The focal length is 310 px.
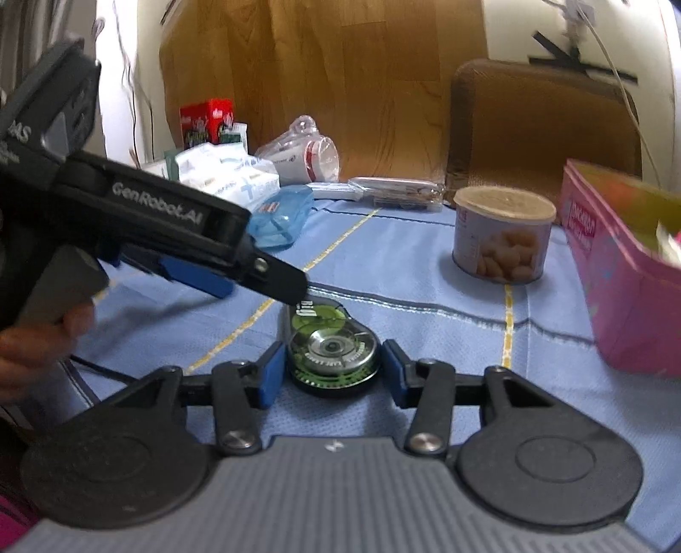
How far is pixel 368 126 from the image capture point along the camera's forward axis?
1.783 feet

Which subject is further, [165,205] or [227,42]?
[227,42]

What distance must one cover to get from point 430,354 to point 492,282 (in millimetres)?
93

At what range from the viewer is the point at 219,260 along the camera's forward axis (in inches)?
4.18

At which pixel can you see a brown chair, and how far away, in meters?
[541, 136], 0.391 meters

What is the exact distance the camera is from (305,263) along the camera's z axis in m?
0.263

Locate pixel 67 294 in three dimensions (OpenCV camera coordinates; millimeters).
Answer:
(-121, 10, 106)

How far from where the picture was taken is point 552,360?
5.62 inches

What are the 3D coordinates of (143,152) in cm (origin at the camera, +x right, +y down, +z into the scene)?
(-57.2, -36.4, 78.1)

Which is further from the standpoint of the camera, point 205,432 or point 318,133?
point 318,133

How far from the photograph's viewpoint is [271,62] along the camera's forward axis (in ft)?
1.777

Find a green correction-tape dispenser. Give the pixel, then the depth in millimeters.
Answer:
[332, 345], 136 millimeters

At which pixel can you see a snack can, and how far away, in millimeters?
(502, 238), 194 millimeters

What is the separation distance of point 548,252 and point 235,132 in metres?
0.538

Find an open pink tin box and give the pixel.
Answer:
(629, 272)

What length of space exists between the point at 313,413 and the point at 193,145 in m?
0.600

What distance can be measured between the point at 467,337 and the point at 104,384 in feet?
0.727

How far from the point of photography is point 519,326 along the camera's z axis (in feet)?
0.562

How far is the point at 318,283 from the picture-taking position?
23.4 centimetres

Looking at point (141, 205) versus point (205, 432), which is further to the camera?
point (205, 432)

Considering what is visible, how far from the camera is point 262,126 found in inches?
24.58
